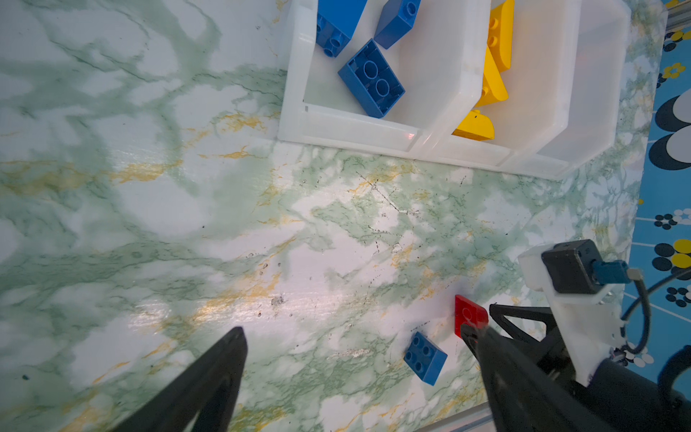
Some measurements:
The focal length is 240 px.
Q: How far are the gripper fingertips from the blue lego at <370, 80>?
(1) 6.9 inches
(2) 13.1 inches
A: (1)
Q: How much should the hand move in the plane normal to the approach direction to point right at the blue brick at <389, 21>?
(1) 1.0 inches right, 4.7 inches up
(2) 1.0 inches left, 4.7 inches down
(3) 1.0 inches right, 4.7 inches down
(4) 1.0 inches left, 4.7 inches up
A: (1)
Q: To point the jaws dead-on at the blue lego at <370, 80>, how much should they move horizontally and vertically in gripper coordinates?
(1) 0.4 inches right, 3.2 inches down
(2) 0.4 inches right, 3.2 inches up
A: (2)
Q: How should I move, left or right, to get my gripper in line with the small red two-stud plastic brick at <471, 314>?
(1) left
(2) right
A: (2)
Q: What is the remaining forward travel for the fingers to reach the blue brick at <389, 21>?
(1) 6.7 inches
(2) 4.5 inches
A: (1)
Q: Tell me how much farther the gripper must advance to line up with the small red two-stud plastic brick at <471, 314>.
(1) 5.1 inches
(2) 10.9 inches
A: (1)
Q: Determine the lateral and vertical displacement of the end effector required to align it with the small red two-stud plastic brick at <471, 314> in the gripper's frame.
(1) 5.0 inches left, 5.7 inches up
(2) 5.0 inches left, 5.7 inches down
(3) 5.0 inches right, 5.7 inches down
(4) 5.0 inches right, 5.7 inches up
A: (3)
